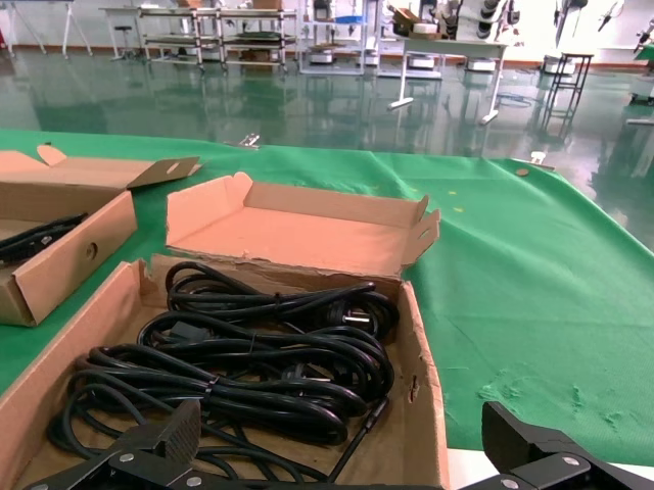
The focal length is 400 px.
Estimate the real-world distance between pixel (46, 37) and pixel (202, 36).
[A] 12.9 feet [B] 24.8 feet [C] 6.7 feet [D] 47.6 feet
[C] 6.7 feet

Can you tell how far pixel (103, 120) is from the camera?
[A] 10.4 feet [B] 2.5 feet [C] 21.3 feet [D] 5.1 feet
[A] 10.4 feet

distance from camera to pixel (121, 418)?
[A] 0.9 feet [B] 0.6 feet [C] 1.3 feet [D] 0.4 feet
[A] 0.9 feet

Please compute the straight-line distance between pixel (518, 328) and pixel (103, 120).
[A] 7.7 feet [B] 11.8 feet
[B] 11.8 feet

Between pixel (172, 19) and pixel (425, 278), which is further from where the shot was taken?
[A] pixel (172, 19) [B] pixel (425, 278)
[A] pixel (172, 19)

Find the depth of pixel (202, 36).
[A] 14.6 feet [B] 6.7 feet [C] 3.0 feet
[A] 14.6 feet

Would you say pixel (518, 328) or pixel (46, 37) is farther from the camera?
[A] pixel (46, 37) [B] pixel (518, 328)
[A] pixel (46, 37)

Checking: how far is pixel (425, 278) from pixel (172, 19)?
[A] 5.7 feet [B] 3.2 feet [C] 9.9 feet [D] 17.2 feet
[D] 17.2 feet

